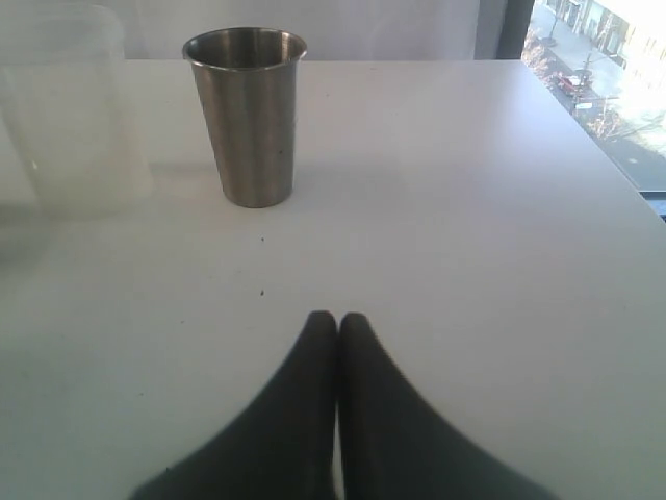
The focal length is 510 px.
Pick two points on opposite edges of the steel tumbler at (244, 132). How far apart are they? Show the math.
Real size ≈ 14.3 cm
Edge pixels: (244, 27), (244, 206)
Size in pixels = 206 − 27 = 179 px
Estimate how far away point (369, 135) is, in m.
0.541
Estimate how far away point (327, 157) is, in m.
0.502
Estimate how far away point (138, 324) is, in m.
0.326
